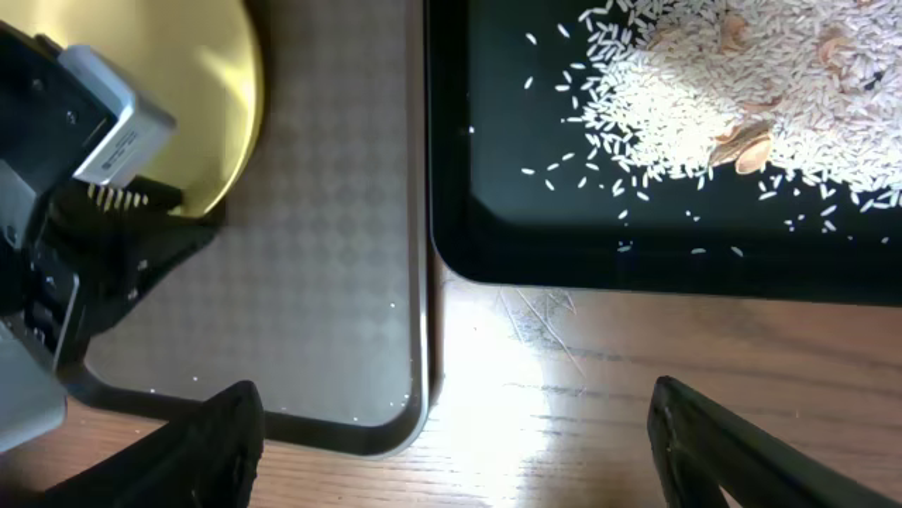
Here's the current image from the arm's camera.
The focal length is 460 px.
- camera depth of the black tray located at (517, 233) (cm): 24
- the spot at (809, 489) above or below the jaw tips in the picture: below
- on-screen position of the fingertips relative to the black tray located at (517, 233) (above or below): below
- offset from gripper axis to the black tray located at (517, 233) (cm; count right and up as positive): 4, -2
